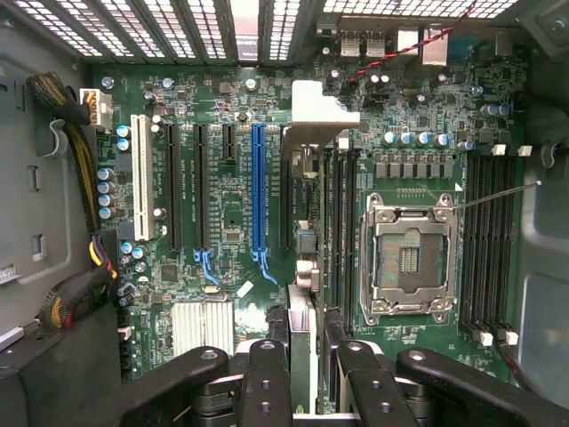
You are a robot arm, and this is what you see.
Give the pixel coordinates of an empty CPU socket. (409,258)
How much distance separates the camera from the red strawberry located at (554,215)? Not in the image
